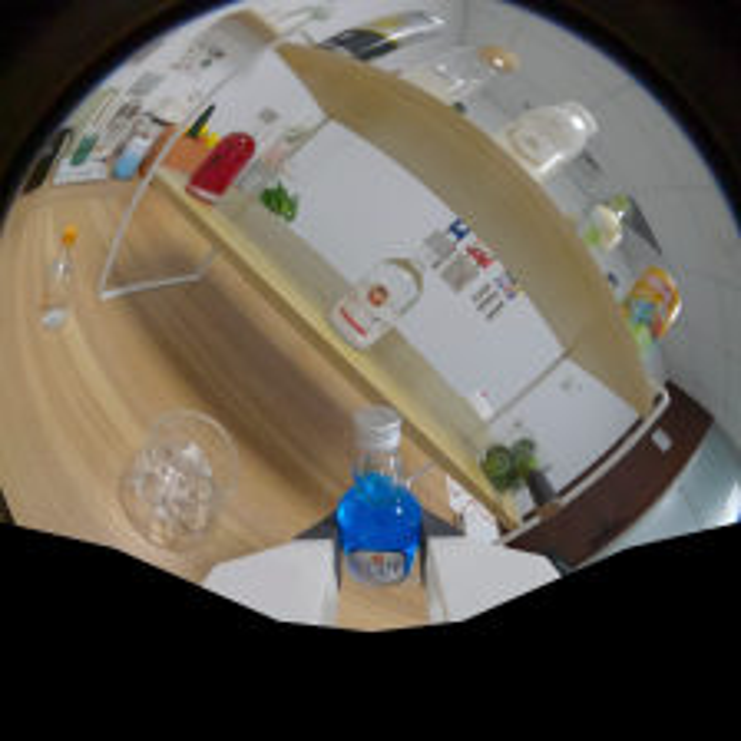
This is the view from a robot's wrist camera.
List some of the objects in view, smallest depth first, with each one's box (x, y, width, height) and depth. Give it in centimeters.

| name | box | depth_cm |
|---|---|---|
| glass with ice cubes | [119, 410, 119, 139] | 12.3 |
| red bottle | [185, 132, 73, 73] | 15.8 |
| wooden shelf | [278, 43, 374, 374] | 16.8 |
| clear glass bottle | [327, 245, 110, 106] | 17.9 |
| wooden shelf | [152, 169, 367, 360] | 20.5 |

